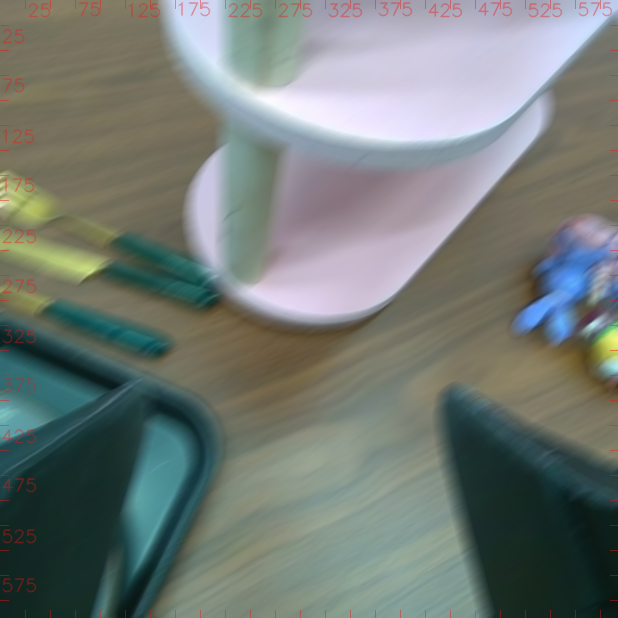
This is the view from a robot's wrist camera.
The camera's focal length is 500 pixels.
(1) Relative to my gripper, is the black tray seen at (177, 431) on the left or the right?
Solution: Left
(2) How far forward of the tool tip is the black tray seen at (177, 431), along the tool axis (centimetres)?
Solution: ~7.5 centimeters
